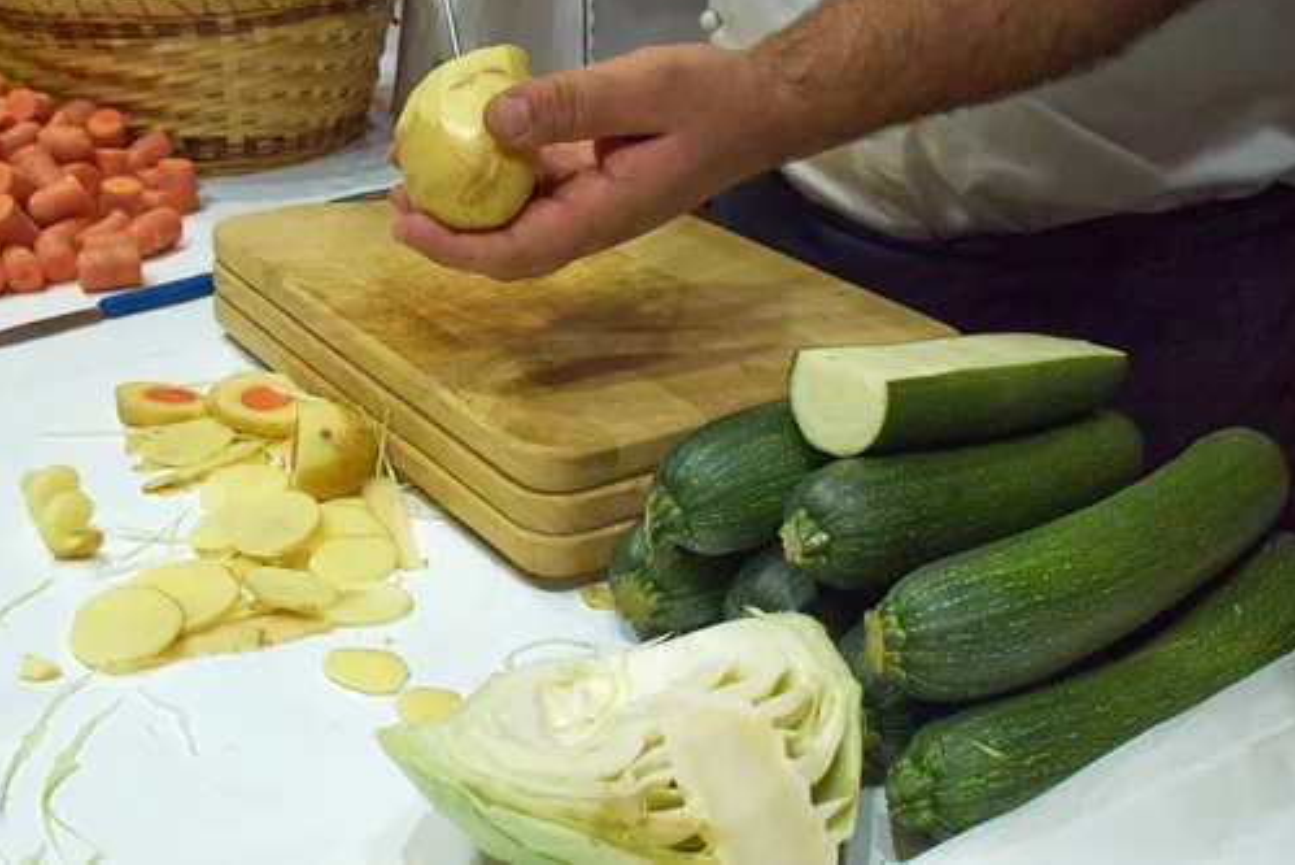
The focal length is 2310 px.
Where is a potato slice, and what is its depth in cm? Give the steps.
Pixel: (123, 627)
Endpoints: (68, 648), (180, 609)
Span in the image = sqrt((180 - 68)^2 + (648 - 609)^2) = 119 px
Physical span: about 5.8 cm
Depth = focal length * physical span / span in the image = 2310 * 5.8 / 119 = 112.6 cm
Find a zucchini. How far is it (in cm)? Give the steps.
Pixel: (1075, 572)
Endpoints: (878, 671), (1288, 474)
Span in the image = sqrt((1288 - 878)^2 + (671 - 474)^2) = 455 px
Physical span: about 20.1 cm
Depth = focal length * physical span / span in the image = 2310 * 20.1 / 455 = 102.0 cm
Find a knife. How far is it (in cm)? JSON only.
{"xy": [84, 315], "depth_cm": 143.6}
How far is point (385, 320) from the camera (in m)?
1.30
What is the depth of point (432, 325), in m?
1.30
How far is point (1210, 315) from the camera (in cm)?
142.1
